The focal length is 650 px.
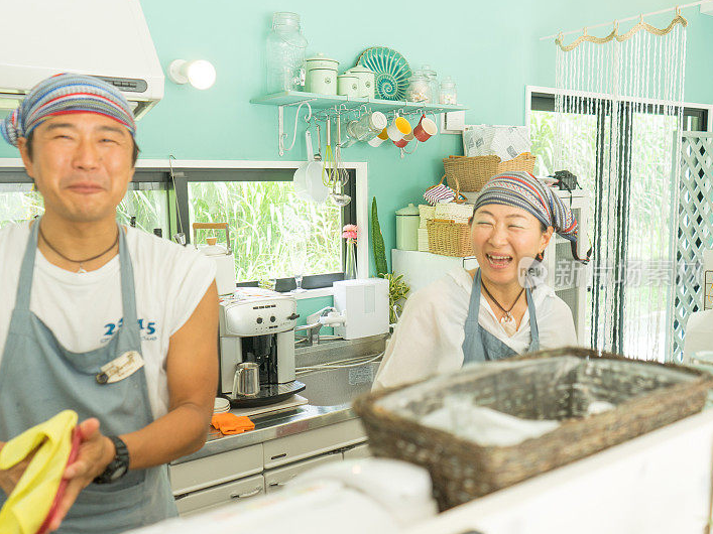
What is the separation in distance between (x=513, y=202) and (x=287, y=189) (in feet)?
5.74

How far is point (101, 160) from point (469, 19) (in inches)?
117

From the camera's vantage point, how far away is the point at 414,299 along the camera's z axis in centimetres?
172

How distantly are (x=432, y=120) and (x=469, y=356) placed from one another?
2148 mm

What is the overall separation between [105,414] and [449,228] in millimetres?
2189

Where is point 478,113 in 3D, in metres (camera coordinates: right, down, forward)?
(0.69, -0.87, 3.72)

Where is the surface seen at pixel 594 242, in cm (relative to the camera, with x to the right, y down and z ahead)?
(143, -15, 397)

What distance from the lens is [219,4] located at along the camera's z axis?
9.18 feet

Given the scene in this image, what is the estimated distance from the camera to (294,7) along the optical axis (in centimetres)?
300

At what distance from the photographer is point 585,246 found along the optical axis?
370 cm

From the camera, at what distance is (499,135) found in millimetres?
3483

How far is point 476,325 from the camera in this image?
63.9 inches

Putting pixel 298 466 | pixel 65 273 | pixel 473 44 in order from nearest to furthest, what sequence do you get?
pixel 65 273, pixel 298 466, pixel 473 44

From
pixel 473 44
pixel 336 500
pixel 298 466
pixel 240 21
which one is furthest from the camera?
pixel 473 44

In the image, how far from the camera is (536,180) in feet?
5.44

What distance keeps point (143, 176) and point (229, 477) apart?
1.32 m

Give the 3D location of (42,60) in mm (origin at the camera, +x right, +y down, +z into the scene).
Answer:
(-853, -561, 1750)

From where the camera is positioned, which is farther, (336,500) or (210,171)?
(210,171)

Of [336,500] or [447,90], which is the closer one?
[336,500]

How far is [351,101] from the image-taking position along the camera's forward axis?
2937 mm

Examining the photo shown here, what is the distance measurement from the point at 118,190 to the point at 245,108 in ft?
5.97

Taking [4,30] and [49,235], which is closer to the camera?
[49,235]

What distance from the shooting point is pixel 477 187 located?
11.1 feet
